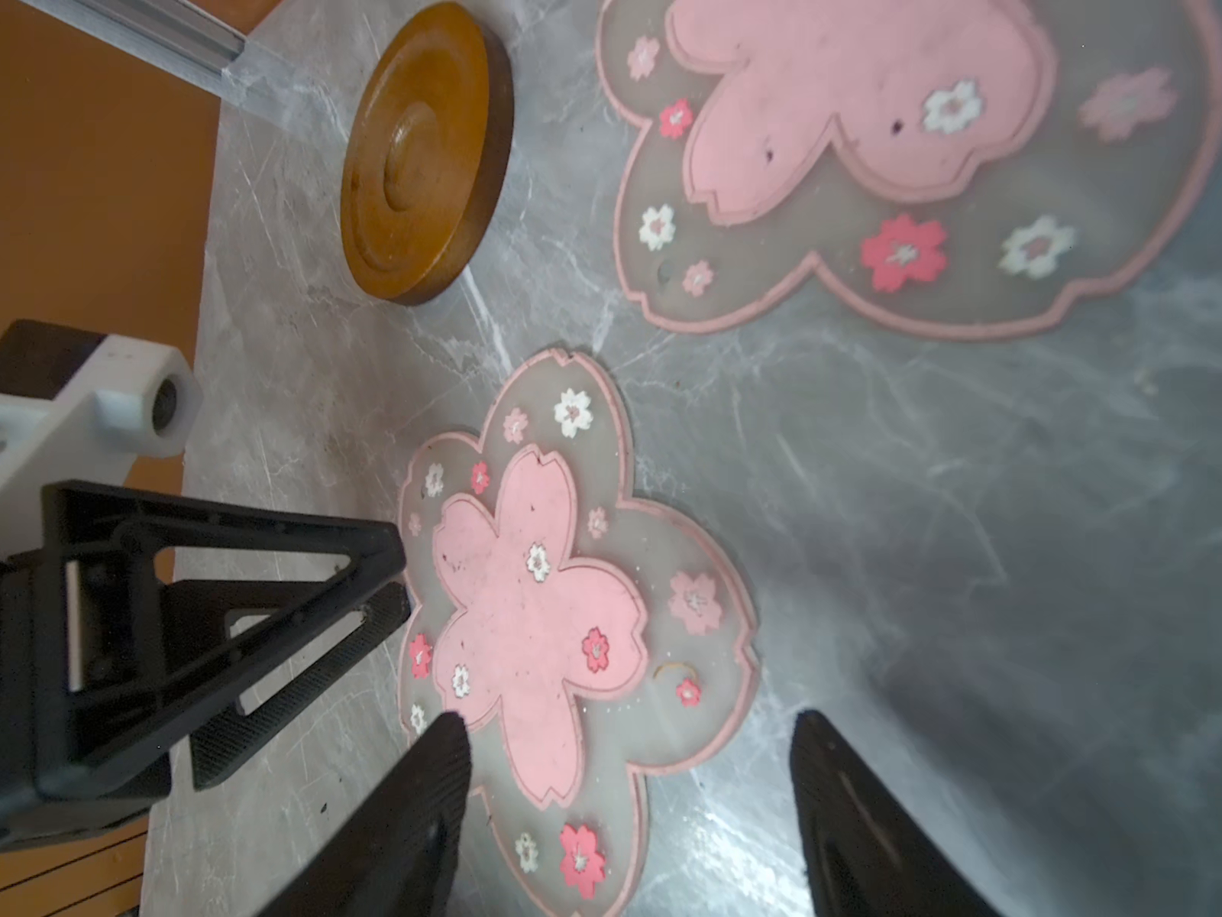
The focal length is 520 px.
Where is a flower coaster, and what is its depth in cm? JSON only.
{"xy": [581, 625], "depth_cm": 15.0}
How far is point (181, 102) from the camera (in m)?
0.444
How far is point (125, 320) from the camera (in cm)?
42.2
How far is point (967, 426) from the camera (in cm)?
9.8
